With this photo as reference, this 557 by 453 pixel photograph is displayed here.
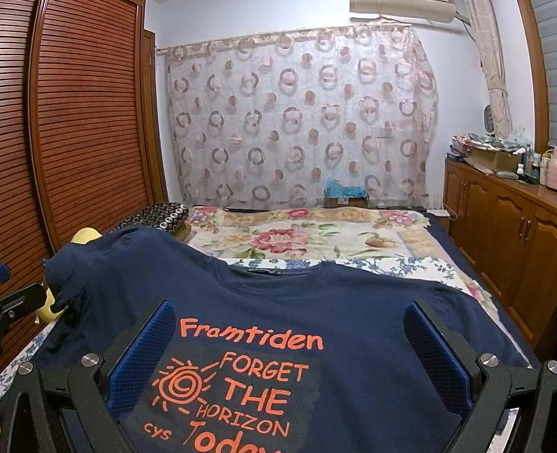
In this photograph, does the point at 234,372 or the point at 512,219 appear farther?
the point at 512,219

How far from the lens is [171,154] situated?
225.3 cm

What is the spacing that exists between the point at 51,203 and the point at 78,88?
19.30 inches

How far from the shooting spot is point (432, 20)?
56.45 inches

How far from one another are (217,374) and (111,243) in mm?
310

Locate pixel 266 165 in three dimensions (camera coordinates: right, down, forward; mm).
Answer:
(-99, -475, 2132)

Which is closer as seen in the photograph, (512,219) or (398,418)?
(398,418)

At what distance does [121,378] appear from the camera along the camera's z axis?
2.53 inches

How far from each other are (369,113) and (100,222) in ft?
6.119

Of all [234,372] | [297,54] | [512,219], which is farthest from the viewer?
[297,54]

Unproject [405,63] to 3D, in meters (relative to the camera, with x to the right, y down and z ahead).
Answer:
(0.943, -1.225, 1.643)

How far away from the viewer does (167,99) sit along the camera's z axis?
208.4 cm

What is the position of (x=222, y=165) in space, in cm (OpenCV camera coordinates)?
(-46.3, -50.3, 219.7)

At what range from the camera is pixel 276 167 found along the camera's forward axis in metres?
2.122

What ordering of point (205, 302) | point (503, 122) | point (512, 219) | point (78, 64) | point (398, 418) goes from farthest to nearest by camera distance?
point (503, 122), point (512, 219), point (78, 64), point (205, 302), point (398, 418)

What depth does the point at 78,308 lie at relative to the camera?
1.068 ft

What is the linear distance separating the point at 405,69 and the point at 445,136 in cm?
61.0

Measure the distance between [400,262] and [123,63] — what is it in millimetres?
1464

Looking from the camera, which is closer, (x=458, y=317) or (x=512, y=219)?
(x=458, y=317)

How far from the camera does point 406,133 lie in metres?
1.818

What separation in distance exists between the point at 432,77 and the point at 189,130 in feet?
6.605

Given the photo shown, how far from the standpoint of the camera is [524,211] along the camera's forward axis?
90.6cm

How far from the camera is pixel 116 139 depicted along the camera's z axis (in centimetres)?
111.2
